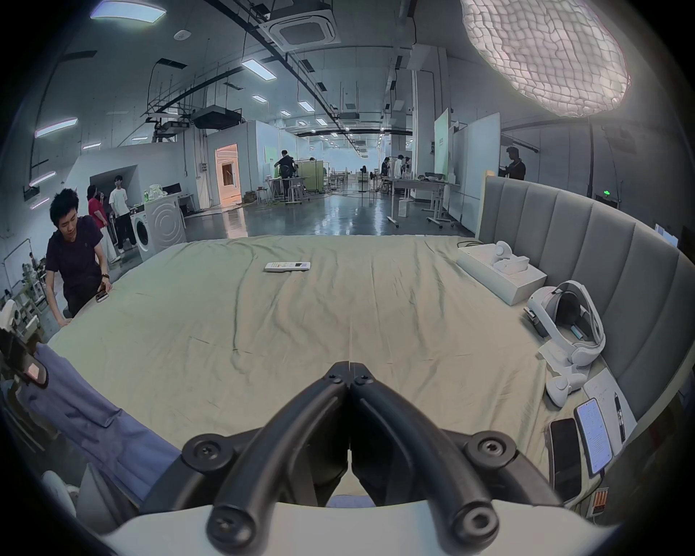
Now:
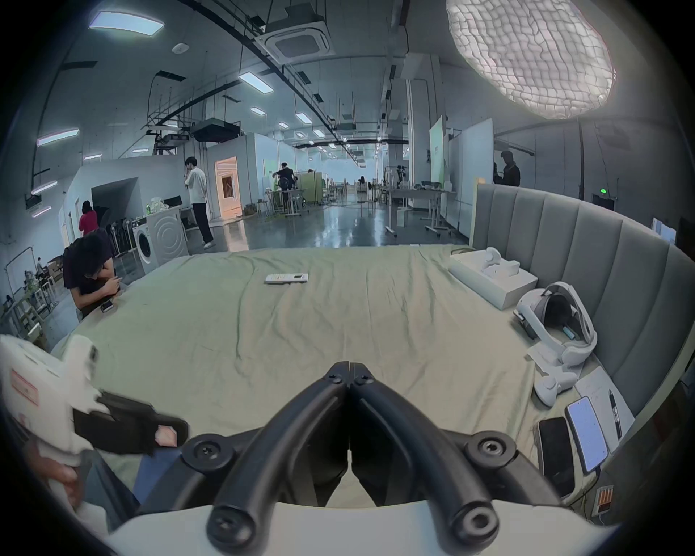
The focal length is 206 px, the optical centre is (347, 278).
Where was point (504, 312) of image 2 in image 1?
[514, 308]
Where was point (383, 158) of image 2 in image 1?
[386, 148]
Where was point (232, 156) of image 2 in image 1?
[233, 143]
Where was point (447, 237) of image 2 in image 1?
[449, 229]
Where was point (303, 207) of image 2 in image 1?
[303, 195]
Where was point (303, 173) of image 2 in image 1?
[305, 161]
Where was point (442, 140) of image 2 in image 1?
[447, 133]
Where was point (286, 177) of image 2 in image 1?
[286, 165]
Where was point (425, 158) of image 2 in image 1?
[429, 150]
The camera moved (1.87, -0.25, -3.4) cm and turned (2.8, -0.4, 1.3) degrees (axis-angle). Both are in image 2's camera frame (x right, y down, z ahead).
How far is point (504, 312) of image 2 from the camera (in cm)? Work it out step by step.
In image 1: (514, 308)
Lens distortion: too large to triangulate
Depth ≈ 48.3 cm
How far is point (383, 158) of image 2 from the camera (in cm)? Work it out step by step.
In image 1: (386, 148)
Lens distortion: too large to triangulate
Depth ≈ 611.2 cm
